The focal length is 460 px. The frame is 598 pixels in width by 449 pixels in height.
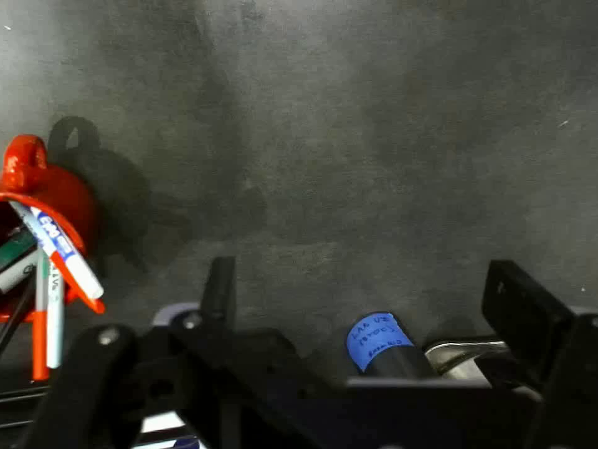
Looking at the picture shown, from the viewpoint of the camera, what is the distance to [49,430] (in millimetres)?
77

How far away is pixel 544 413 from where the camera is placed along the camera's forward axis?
79 mm

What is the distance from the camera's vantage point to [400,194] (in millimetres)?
404

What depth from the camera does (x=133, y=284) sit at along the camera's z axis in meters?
0.384

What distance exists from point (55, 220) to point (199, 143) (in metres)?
0.121

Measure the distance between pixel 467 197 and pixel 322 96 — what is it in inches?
6.60

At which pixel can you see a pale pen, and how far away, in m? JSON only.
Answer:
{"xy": [55, 323], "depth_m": 0.276}

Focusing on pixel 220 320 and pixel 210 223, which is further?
pixel 210 223

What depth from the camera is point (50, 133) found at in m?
0.320

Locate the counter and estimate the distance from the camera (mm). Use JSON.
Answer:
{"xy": [346, 137], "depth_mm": 372}

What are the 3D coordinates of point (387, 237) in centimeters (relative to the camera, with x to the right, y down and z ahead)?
(8.1, 1.2, 42.1)

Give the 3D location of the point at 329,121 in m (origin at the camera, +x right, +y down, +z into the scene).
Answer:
(0.024, -0.082, 0.363)

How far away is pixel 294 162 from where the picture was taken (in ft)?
1.215

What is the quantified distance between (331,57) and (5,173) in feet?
0.766

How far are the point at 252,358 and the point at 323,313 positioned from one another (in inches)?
13.99

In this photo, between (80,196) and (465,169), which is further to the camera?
(465,169)

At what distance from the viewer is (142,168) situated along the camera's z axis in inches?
13.60

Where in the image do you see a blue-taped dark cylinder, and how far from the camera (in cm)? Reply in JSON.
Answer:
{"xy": [380, 339], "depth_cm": 42.2}

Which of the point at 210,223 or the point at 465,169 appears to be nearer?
the point at 210,223

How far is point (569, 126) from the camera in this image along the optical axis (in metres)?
0.414
